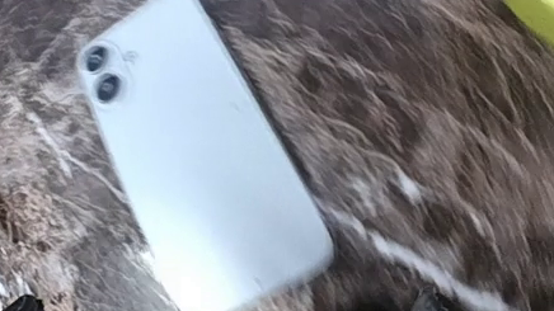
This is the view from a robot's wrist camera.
[request] Measure the width of the phone at (220, 199) from the image.
[reply] 70 mm
[request] Range to the phone at (220, 199)?
[reply] 174 mm
